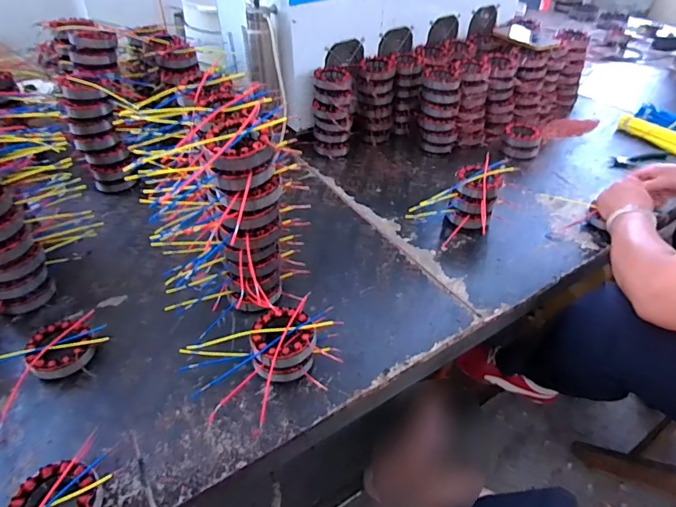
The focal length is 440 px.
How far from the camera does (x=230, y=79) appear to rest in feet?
2.266

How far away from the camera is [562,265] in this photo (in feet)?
2.565

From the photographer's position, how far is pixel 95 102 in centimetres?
86.0

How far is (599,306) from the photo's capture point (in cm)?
68.3

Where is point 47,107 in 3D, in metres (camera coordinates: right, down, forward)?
(-0.537, -0.269, 0.808)

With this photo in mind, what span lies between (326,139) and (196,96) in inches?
17.10

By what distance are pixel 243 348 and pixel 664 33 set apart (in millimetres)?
1912

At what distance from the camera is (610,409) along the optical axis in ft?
3.824

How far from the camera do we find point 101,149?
3.006ft

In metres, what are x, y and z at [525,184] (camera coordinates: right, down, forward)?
(0.420, -0.155, 1.008)

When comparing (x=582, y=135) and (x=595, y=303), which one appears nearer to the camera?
(x=595, y=303)

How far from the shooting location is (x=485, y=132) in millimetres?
1124

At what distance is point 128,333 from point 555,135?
1.102 meters

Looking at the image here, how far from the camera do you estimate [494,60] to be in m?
1.077

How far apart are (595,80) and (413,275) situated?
1228 millimetres

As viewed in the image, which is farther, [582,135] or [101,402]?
[582,135]

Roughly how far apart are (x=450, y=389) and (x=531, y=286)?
0.525 m

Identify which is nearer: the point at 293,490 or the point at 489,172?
the point at 489,172

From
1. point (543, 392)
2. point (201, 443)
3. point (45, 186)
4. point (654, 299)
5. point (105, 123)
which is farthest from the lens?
point (543, 392)

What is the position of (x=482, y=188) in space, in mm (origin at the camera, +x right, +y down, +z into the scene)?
(260, -116, 803)

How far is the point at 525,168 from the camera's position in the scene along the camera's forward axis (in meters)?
1.060

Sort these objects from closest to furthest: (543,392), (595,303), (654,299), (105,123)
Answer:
(654,299) < (595,303) < (105,123) < (543,392)

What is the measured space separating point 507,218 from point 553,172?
24.8cm
